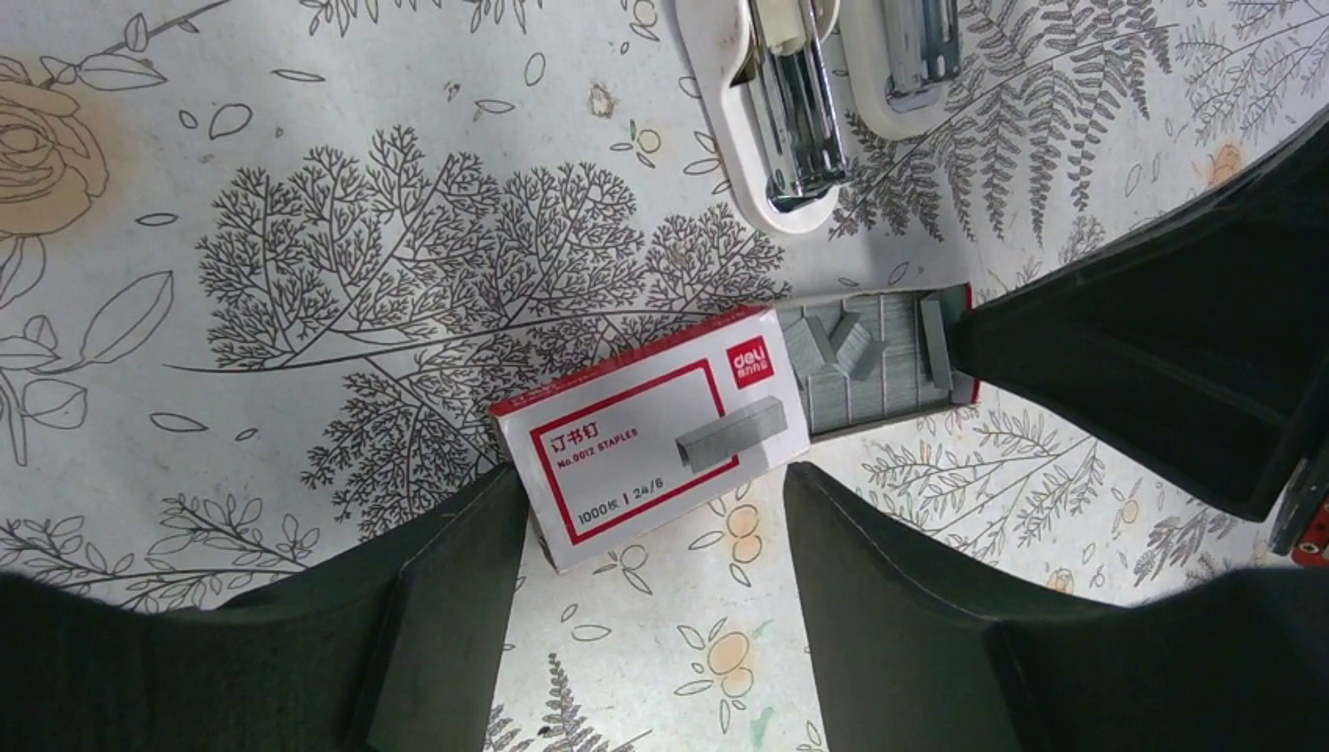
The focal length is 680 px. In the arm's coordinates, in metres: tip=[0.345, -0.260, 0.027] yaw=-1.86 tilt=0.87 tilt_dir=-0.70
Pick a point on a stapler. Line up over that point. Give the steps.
Stapler: pixel (911, 38)
Where the gripper would land: (654, 466)
Error right in the image ≈ 0.067 m
Error up in the image ≈ 0.102 m
Image right, in the arm's axes = (cos(yaw), sin(yaw)) = (cos(-1.86), sin(-1.86)) = (-0.285, -0.958)
Image up, in the arm's axes = (-sin(yaw), cos(yaw)) = (0.958, -0.285)
Move = error right × image right + error up × image up = 0.067 × (-0.285, -0.958) + 0.102 × (0.958, -0.285) = (0.079, -0.093) m
Target = tip + move = (0.345, -0.260) + (0.079, -0.093) = (0.424, -0.353) m
Length of the move = √(0.079² + (-0.093)²) = 0.122 m
Already lined up (within 0.02 m)? 0.122 ≥ 0.02, so no
